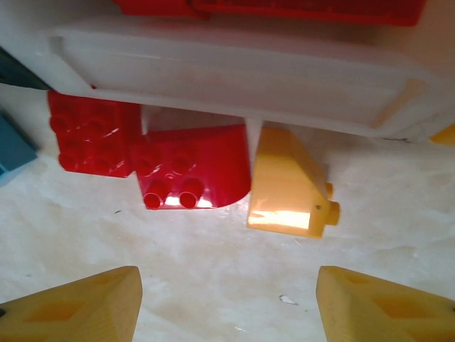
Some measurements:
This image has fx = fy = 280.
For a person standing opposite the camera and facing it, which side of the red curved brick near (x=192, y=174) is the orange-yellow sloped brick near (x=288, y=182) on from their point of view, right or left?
Left
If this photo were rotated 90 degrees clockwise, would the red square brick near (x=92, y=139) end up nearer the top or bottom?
Top
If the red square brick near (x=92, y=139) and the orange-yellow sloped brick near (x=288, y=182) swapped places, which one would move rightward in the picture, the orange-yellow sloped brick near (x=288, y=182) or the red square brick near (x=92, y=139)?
The red square brick
